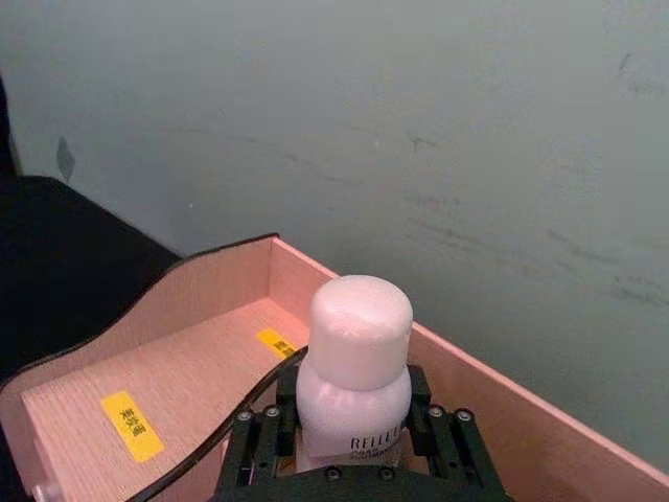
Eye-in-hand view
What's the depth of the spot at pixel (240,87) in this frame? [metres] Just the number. 0.390
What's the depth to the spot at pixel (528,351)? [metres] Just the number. 0.297
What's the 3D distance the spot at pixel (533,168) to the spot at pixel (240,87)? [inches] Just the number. 10.7
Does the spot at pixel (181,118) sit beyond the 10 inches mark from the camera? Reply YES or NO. YES
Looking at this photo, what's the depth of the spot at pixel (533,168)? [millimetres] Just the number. 257
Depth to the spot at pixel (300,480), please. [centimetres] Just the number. 10.1
